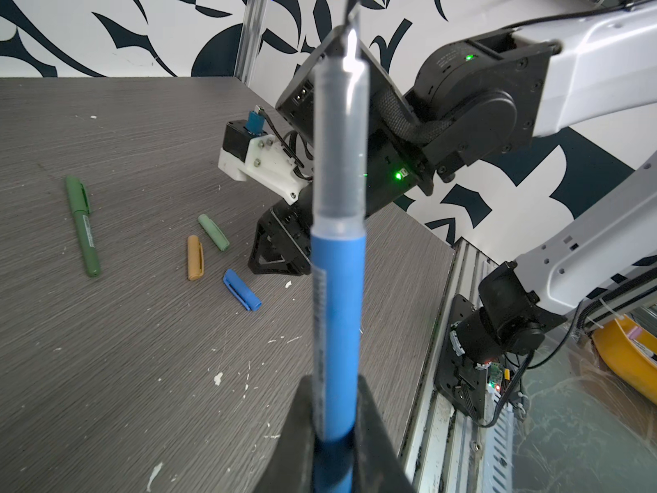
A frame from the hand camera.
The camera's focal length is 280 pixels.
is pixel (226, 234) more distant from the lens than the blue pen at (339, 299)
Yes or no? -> yes
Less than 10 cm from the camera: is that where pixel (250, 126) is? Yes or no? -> no
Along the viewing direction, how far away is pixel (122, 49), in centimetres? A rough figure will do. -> 52
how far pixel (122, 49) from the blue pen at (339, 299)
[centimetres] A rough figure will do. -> 71
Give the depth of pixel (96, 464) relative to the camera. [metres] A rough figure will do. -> 0.21
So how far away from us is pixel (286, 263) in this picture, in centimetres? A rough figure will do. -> 28
